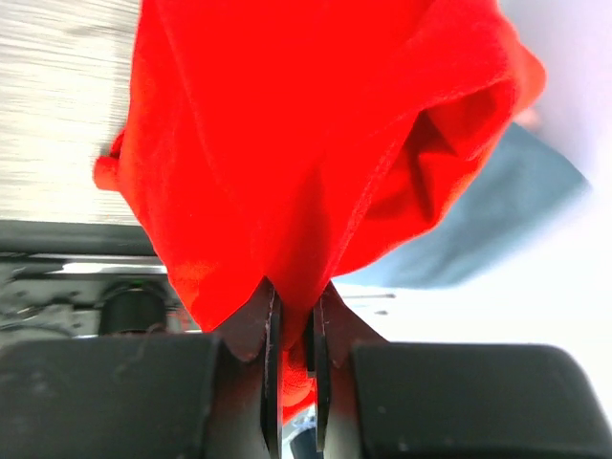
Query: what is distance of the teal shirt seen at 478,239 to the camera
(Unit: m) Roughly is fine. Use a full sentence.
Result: The teal shirt seen at 478,239 appears at a camera distance of 0.34 meters.
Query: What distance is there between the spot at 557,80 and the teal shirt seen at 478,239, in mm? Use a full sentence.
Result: The straight-line distance between the spot at 557,80 and the teal shirt seen at 478,239 is 147 millimeters.
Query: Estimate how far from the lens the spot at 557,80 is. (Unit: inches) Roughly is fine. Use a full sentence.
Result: The camera is separated from the spot at 557,80 by 12 inches.
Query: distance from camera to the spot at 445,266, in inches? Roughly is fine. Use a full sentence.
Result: From where the picture was taken, the spot at 445,266 is about 15 inches away.
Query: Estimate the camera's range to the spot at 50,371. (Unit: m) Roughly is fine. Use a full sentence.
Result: The camera is separated from the spot at 50,371 by 0.03 meters.
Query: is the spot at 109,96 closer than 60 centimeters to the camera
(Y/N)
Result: Y
